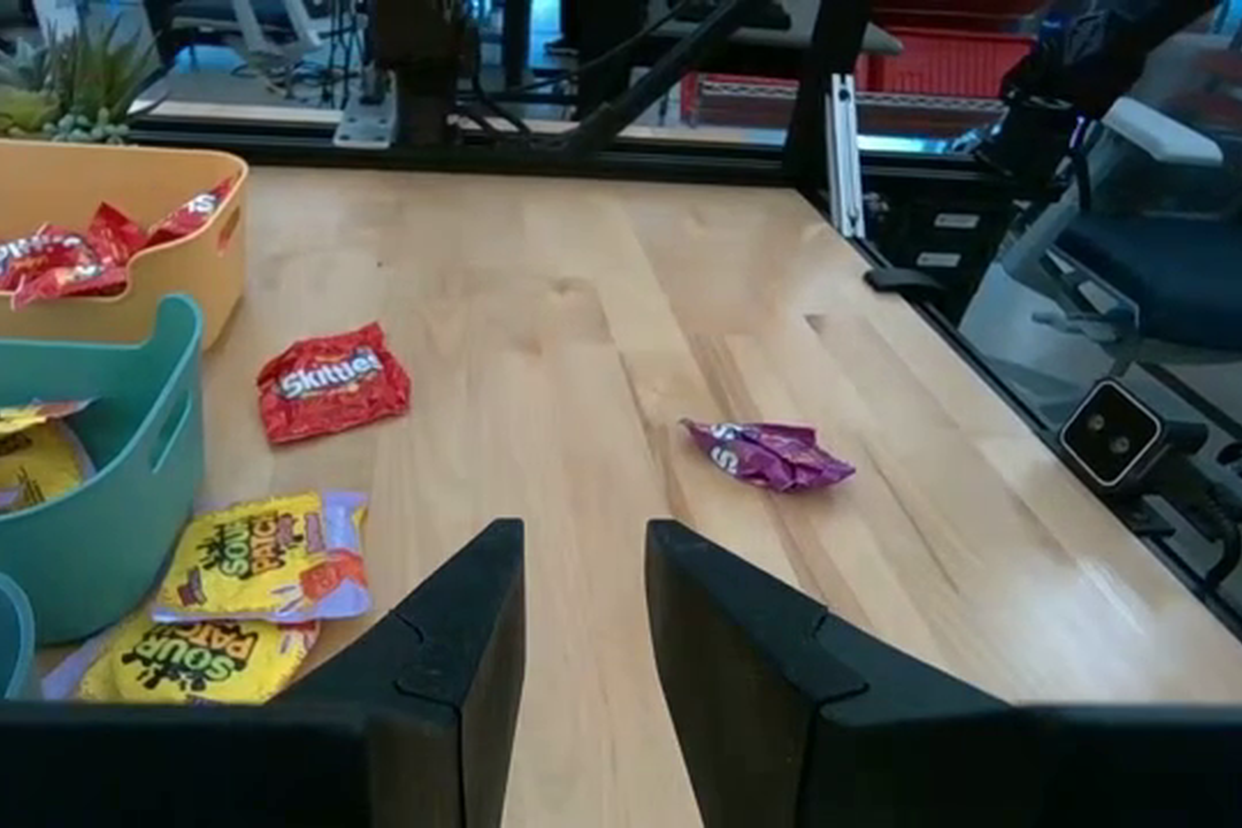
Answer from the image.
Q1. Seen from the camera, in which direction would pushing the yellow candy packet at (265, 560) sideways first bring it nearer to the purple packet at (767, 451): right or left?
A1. right

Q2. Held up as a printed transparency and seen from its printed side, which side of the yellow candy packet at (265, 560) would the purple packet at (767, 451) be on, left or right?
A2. right

